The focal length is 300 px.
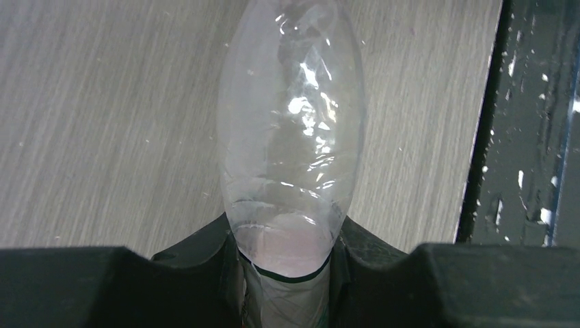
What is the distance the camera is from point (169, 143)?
0.228 meters

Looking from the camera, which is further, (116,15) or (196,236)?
(116,15)

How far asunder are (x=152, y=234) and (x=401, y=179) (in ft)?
0.638

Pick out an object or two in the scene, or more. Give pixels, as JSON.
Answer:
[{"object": "bottle", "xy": [291, 137]}]

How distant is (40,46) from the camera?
0.767ft

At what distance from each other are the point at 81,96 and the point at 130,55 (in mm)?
50

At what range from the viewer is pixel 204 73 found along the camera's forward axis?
0.235 meters

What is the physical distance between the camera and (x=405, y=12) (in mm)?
246

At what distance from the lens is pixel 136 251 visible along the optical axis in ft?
0.719

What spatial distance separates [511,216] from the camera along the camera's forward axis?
0.229m

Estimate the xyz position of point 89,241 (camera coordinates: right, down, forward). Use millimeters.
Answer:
(-150, 58, 219)

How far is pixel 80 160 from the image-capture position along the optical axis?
0.225 m

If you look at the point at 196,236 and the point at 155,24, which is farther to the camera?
the point at 155,24

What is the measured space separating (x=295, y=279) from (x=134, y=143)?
0.641ft

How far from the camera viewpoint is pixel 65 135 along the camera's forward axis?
22.7 cm

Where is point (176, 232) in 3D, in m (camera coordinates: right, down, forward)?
(-0.085, 0.051, 0.222)

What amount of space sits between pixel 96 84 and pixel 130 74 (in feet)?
0.089

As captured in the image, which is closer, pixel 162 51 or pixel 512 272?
pixel 512 272
